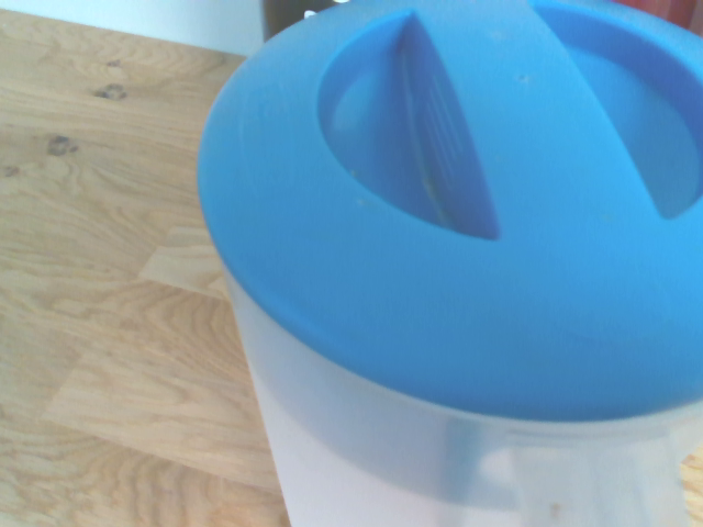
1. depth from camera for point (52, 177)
about 45.2 cm
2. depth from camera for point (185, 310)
about 38.7 cm
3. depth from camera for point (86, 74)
about 52.3 cm
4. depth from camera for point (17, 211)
about 43.3 cm
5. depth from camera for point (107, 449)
about 33.4 cm
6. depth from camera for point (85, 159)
about 46.3 cm
